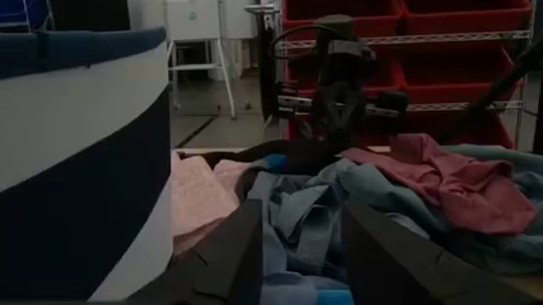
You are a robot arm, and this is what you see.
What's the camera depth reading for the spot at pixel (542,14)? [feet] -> 6.8 feet
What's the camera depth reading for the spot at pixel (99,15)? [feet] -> 13.8 feet
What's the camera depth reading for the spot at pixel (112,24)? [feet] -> 14.1 feet
